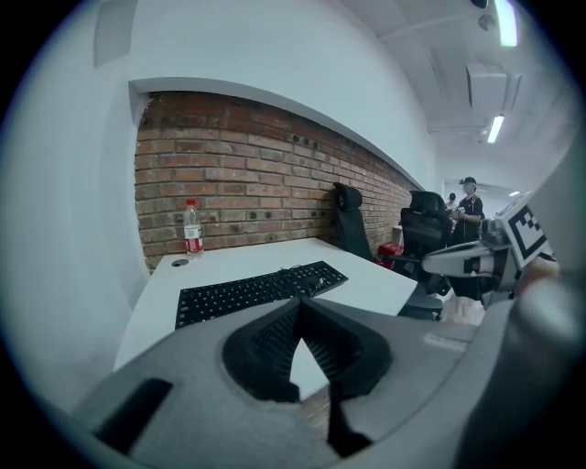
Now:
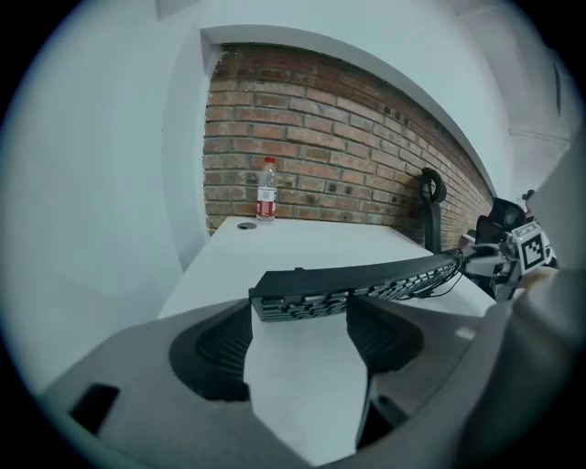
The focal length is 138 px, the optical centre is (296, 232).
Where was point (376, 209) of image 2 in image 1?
[298, 225]
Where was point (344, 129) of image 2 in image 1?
[256, 163]
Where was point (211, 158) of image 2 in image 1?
[143, 204]
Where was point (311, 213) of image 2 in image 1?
[239, 240]
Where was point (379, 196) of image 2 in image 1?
[298, 214]
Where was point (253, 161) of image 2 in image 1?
[178, 203]
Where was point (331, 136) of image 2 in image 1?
[245, 171]
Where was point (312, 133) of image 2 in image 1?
[228, 171]
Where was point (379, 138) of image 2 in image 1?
[290, 165]
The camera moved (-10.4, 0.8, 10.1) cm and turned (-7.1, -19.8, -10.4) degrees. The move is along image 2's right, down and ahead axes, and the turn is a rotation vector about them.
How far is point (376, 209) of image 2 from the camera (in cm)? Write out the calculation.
Same point in image 1: (298, 225)
Lens distortion: too large to triangulate
Depth by eye ≈ 62.1 cm
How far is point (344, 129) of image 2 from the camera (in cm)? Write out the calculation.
Same point in image 1: (256, 163)
Lens distortion: too large to triangulate
Depth by eye ≈ 45.3 cm
